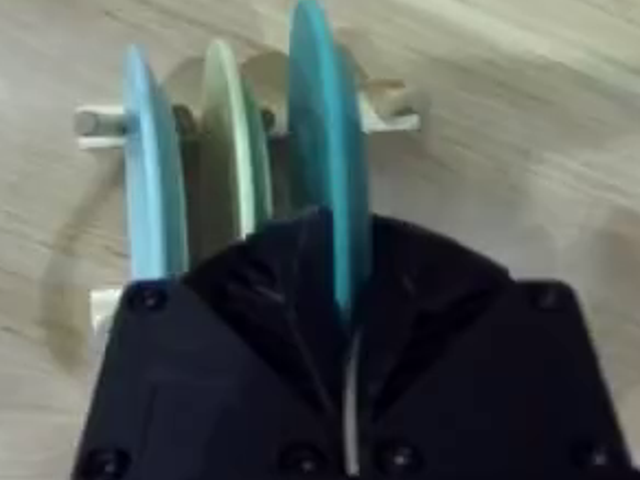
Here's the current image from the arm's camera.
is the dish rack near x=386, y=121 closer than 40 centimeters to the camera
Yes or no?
Yes
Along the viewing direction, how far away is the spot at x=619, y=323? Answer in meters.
I'd say 0.338 meters.
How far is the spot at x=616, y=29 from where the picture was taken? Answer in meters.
Roughly 0.323 meters.
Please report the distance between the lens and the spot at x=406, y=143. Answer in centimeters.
Looks like 31.9 centimeters.
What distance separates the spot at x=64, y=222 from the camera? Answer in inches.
Close to 12.1 inches.
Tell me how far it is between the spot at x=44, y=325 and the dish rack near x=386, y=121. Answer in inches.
5.9 inches
